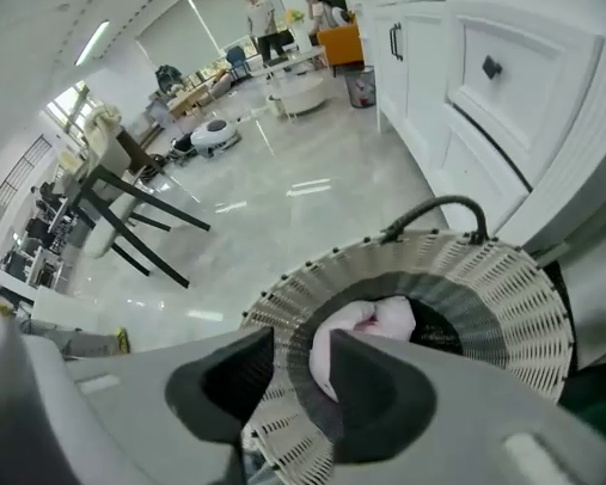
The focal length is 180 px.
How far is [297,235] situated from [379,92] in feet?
2.847

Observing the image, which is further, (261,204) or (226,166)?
(226,166)

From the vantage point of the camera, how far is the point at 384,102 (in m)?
0.727

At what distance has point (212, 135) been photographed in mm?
1345

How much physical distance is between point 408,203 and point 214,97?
4565mm

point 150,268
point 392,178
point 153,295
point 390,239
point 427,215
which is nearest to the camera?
point 390,239

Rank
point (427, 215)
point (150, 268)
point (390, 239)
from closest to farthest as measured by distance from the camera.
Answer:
point (390, 239)
point (427, 215)
point (150, 268)

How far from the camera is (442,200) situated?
6.14 inches

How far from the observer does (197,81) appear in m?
3.326

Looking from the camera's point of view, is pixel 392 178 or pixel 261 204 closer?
pixel 392 178

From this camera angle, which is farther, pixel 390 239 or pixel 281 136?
pixel 281 136

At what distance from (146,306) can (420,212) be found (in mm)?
1368

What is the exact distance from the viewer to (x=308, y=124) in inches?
48.74

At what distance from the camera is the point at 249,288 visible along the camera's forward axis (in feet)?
2.414

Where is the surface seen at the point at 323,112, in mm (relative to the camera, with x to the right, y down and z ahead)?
(172, -1056, 1280)

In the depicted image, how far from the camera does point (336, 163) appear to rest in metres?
0.938

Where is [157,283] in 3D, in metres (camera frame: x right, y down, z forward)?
(-0.910, 0.263, 0.929)

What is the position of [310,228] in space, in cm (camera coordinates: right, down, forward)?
(3.2, -6.0, 78.6)

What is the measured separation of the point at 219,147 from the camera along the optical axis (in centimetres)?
144.1

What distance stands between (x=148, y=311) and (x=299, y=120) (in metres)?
1.762

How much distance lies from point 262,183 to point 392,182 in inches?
28.40

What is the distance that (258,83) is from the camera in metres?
2.666

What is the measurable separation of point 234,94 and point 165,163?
1.969 m
